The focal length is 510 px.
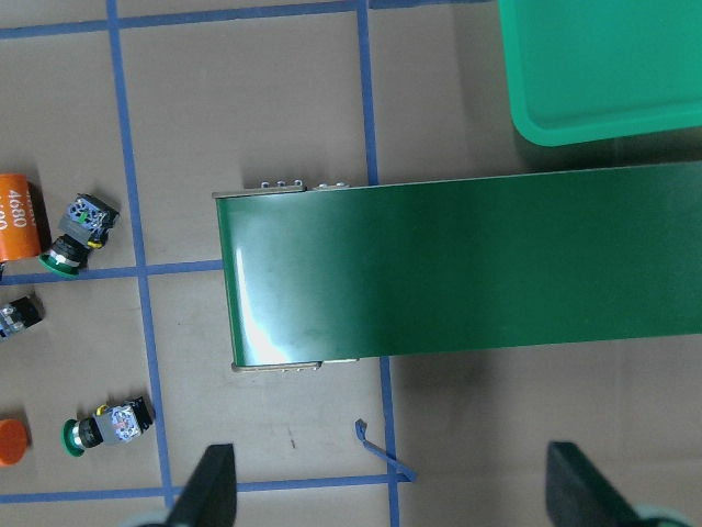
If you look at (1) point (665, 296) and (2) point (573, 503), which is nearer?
(2) point (573, 503)

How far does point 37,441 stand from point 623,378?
0.619 metres

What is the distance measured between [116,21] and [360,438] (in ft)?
1.574

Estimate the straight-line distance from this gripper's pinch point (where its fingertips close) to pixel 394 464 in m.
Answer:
0.401

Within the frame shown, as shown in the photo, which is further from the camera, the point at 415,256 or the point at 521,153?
the point at 521,153

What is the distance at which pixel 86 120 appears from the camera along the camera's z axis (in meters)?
0.499

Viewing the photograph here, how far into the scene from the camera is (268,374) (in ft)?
1.723

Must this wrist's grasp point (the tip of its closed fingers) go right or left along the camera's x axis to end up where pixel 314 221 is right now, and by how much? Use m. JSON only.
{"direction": "left", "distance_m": 0.047}

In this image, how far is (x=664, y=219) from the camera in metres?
0.430

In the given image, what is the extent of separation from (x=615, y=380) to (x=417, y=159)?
11.98 inches

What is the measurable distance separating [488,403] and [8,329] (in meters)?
0.482

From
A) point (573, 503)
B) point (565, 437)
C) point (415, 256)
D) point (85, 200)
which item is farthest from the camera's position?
point (565, 437)

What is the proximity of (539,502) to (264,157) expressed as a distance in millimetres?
458

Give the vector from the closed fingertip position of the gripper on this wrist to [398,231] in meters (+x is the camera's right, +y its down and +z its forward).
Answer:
(0.025, -0.086, 0.272)

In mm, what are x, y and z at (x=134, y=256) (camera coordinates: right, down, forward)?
(-224, -7, 514)

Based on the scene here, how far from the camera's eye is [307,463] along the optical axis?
53.5 centimetres

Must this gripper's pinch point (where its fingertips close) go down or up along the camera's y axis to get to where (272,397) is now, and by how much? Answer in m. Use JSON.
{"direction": "down", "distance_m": 0.082}

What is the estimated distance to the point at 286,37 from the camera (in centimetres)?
48.8

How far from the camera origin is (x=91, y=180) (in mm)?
506

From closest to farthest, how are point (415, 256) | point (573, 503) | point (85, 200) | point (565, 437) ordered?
point (573, 503) → point (415, 256) → point (85, 200) → point (565, 437)

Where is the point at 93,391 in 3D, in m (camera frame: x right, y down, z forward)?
(-0.275, 0.135, 0.531)

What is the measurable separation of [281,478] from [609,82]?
1.695 feet

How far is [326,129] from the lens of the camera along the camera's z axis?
0.497 metres

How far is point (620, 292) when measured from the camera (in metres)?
0.437

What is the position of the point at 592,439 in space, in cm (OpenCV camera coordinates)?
(24.7, 18.4, 52.8)

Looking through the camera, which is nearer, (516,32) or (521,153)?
(516,32)

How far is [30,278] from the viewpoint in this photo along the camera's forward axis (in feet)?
1.702
